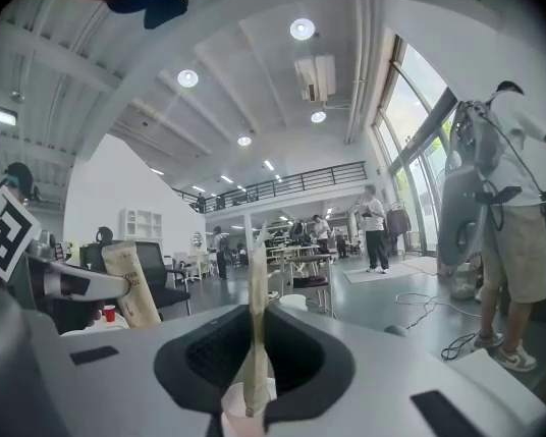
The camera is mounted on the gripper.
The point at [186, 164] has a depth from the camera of 695.3 cm.
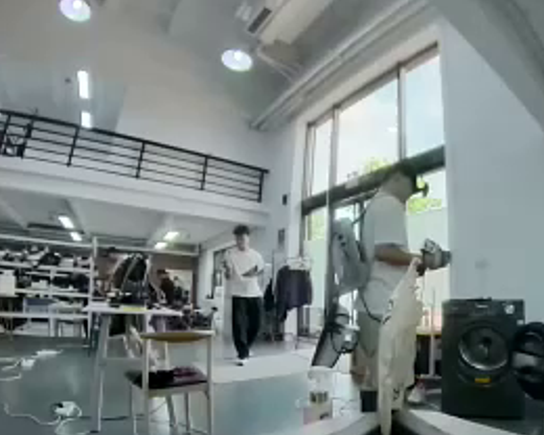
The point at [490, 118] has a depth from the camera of 252.1 cm.
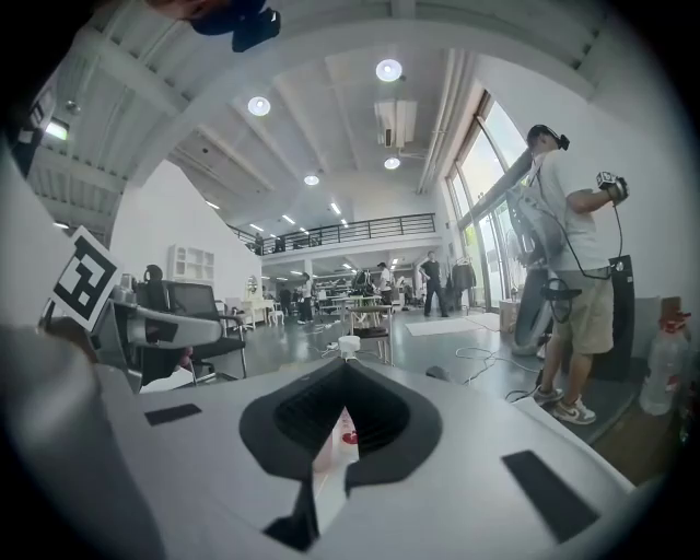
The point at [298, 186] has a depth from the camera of 621.7 cm.
